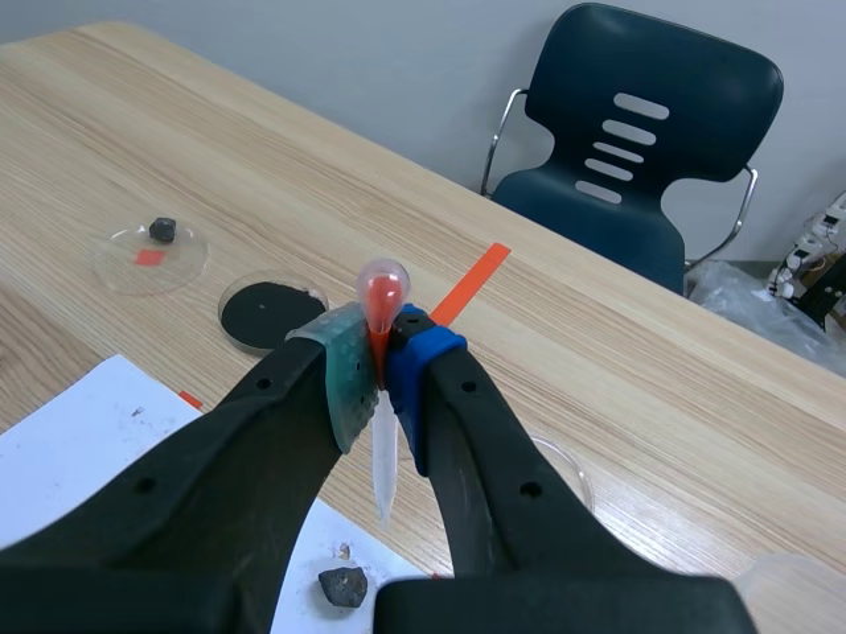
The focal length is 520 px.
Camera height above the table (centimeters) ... 34.8
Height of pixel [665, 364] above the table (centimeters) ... 0.0
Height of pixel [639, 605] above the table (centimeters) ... 30.4
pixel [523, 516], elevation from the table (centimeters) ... 29.0
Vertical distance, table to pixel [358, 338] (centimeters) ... 26.0
